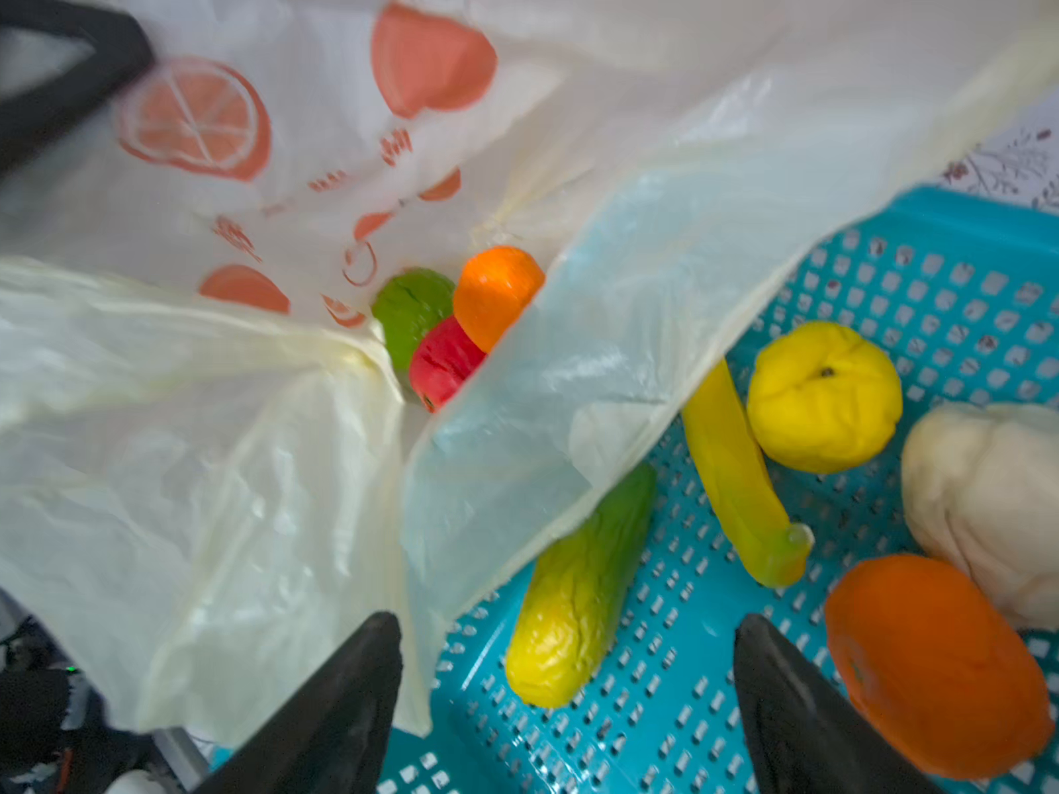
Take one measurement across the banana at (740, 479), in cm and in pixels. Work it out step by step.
Physical size ≈ 3.2 cm
Edges: (708, 495), (766, 467)
Apparent size = √((766 - 708)² + (495 - 467)²) = 64 px
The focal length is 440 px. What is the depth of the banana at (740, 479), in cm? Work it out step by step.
Distance from the camera = focal length × physical size / apparent size = 440 × 3.2 / 64 = 22.0 cm
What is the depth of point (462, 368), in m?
0.262
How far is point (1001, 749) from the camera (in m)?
0.140
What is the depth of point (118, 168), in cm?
17.8
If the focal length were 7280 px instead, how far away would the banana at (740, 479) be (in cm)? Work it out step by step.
Distance from the camera = focal length × physical size / apparent size = 7280 × 3.2 / 64 = 364.0 cm
